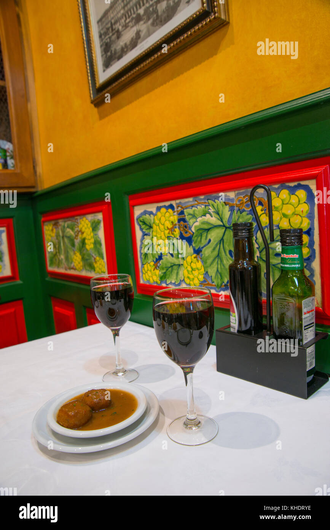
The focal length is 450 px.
| camera-to-glass foot at column 192, row 432 distance | 0.502m |
| camera-to-wine glass at column 185, row 350 distance | 0.492m |
| camera-to-green glass bottle at column 294, row 297 distance | 0.604m |
| camera-to-stacked white plate at column 98, row 436 distance | 0.472m |
